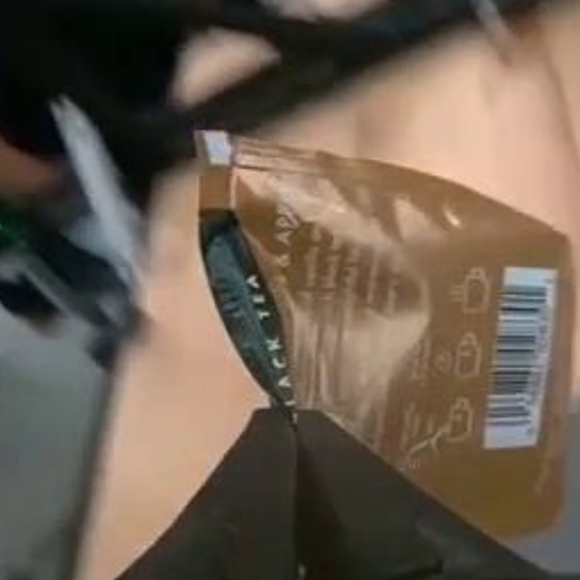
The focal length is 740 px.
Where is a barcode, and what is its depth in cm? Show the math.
Location: (530, 282)
Edge pixels: (512, 446), (532, 267)
Size in pixels = sqrt((532 - 512)^2 + (446 - 267)^2) = 180 px
Physical size ≈ 3.2 cm
Depth = focal length * physical size / size in pixels = 740 * 3.2 / 180 = 13.2 cm
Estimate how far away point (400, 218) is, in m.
0.121
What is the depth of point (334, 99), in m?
0.572
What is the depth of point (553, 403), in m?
0.132
